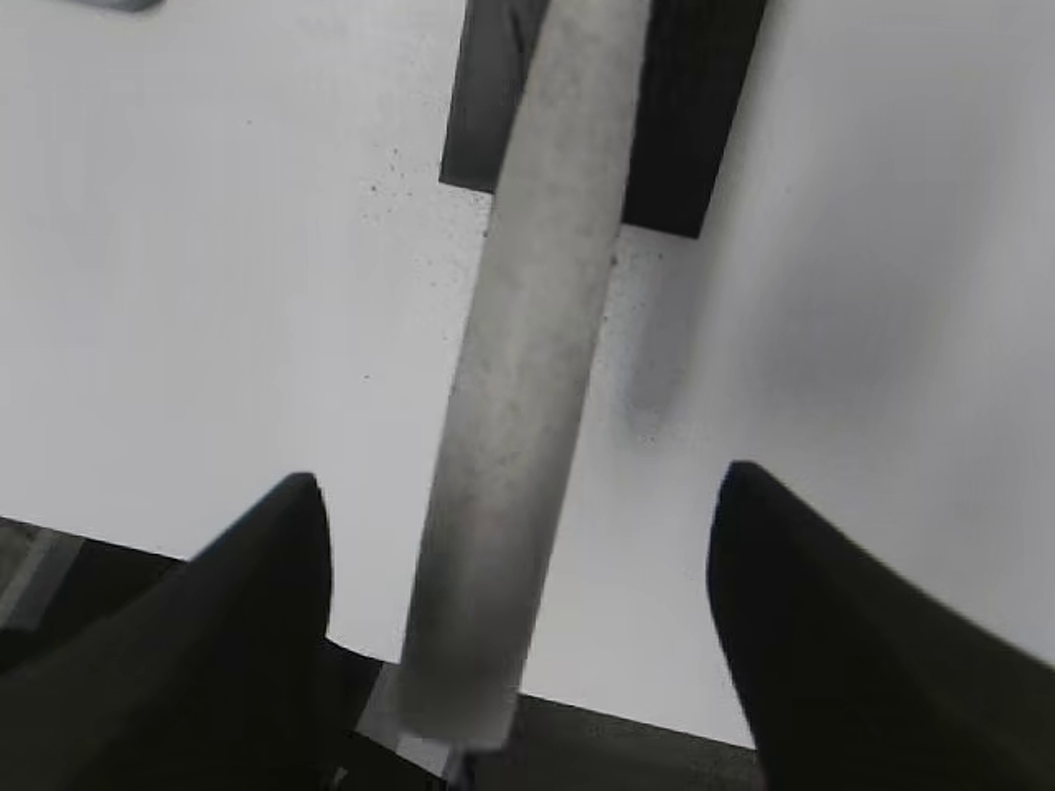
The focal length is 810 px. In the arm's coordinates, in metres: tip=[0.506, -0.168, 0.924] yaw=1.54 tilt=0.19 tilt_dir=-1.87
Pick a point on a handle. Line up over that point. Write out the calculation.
Handle: pixel (528, 330)
Where the gripper would land: (523, 534)
Offset right in the image ≈ 0.002 m
Offset up in the image ≈ 0.035 m
Image right, in the arm's axes = (cos(yaw), sin(yaw)) = (cos(1.54), sin(1.54)) = (0.031, 1.000)
Image up, in the arm's axes = (-sin(yaw), cos(yaw)) = (-1.000, 0.031)
Move = offset right × image right + offset up × image up = 0.002 × (0.031, 1.000) + 0.035 × (-1.000, 0.031) = (-0.035, 0.003) m
New position = tip + move = (0.506, -0.168) + (-0.035, 0.003) = (0.471, -0.165) m
Distance to move = √((-0.035)² + 0.003²) = 0.035 m
Already lined up (within 0.02 m)? 0.035 ≥ 0.02, so no
